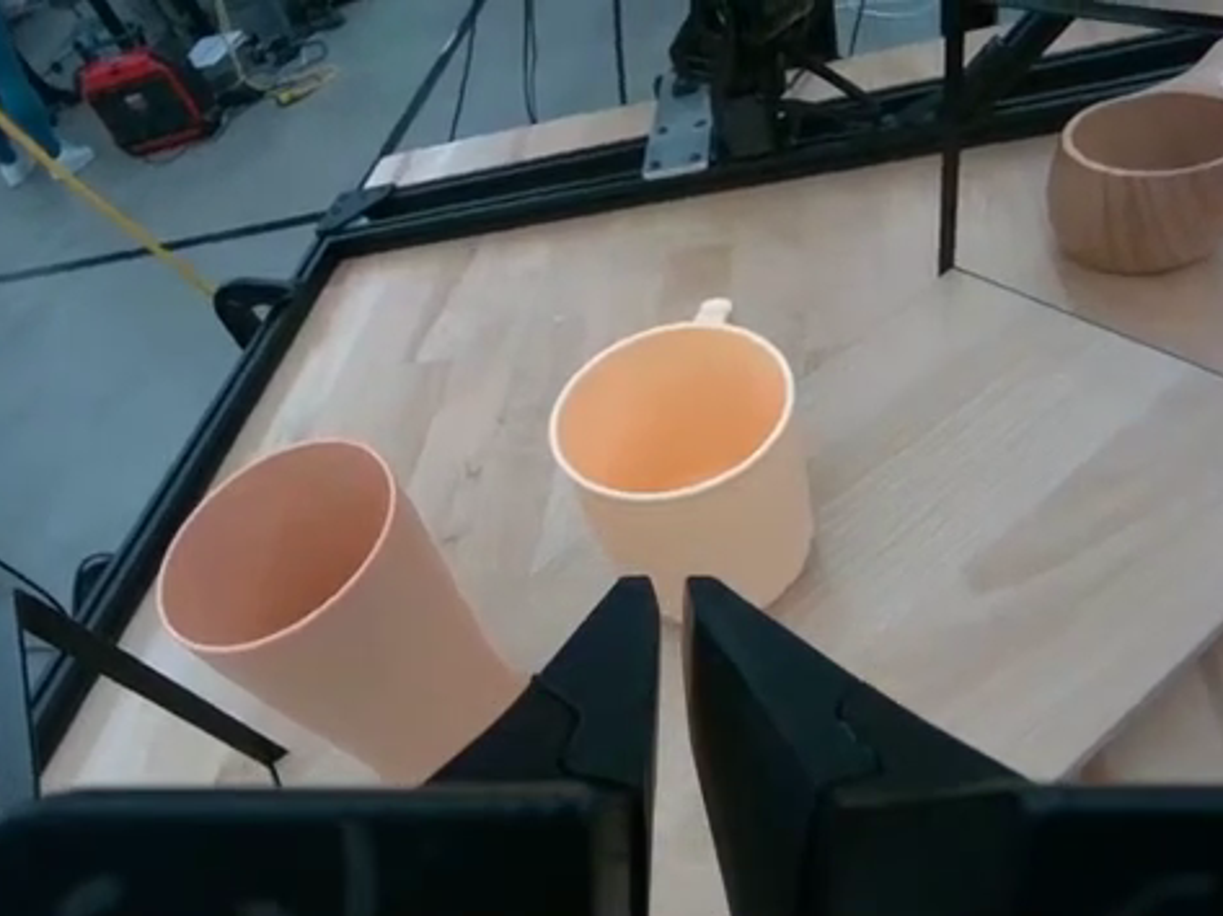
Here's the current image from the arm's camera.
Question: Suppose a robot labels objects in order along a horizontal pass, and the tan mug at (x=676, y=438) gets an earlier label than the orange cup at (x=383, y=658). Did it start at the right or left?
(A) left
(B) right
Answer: (B)

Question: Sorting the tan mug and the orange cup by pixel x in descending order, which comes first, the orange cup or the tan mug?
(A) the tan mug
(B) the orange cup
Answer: (A)

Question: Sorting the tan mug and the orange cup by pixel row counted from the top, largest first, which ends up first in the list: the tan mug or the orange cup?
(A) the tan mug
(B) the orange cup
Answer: (B)

